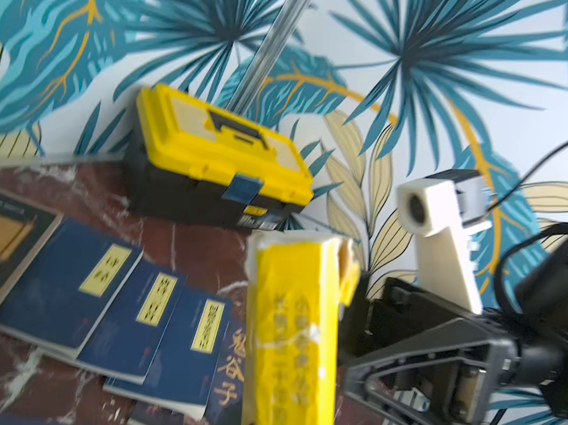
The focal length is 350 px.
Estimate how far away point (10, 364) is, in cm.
39.6
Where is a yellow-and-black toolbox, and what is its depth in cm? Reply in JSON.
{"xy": [214, 169], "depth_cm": 60.4}
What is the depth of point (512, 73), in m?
0.600
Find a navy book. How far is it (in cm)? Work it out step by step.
Location: (58, 301)
Opposite edges: (31, 342), (102, 233)
Apparent span = √((102 − 31)² + (342 − 233)²) = 130 px
Real span ≈ 17.8 cm
Depth = focal length × real span ÷ apparent span = 350 × 17.8 ÷ 130 = 47.9 cm
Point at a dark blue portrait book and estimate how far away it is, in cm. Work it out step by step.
Location: (180, 375)
Opposite edges: (152, 403), (189, 287)
Apparent span = √((189 − 152)² + (403 − 287)²) = 122 px
Real span ≈ 17.9 cm
Depth = focal length × real span ÷ apparent span = 350 × 17.9 ÷ 122 = 51.4 cm
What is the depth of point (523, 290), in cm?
25.2
